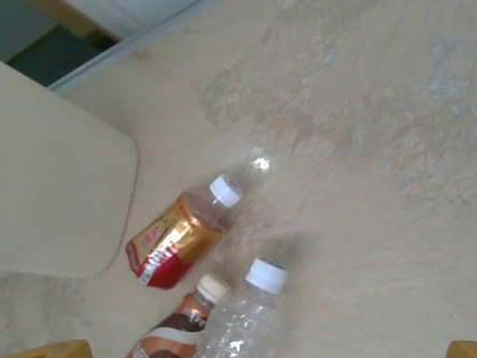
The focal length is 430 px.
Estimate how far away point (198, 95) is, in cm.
53.1
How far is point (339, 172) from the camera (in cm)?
38.3
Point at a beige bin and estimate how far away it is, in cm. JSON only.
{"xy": [26, 179], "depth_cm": 43.0}
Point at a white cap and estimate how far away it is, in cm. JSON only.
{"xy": [265, 274], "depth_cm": 34.4}
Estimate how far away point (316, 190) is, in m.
0.392
